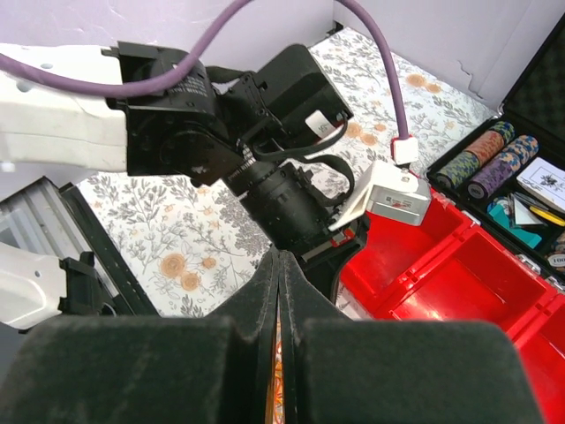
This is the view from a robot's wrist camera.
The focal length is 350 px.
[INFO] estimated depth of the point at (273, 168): 26.9 cm
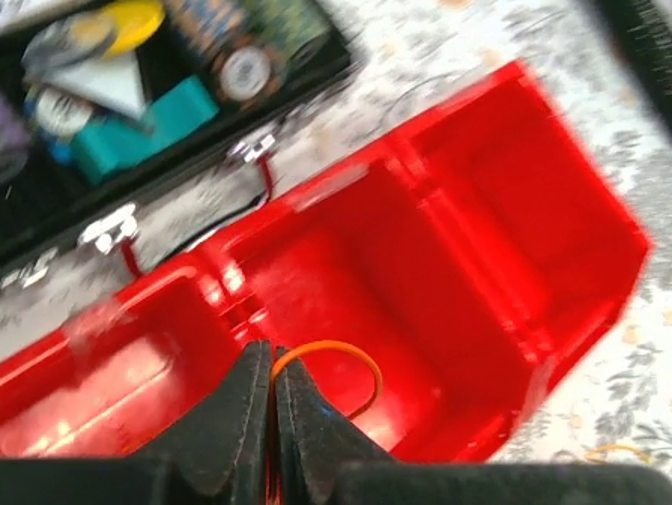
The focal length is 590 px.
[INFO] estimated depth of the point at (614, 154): 50.9 cm
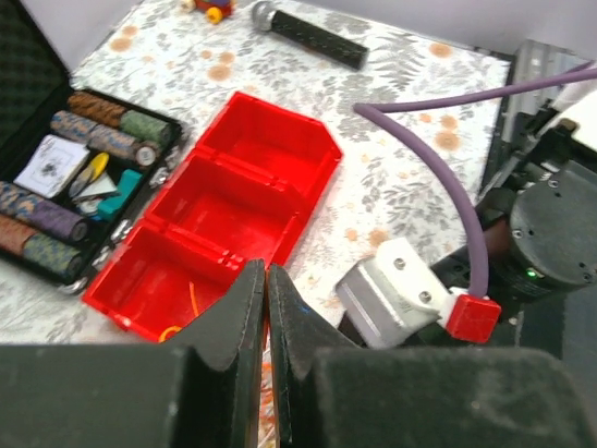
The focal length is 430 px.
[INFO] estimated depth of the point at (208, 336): 8.2 cm
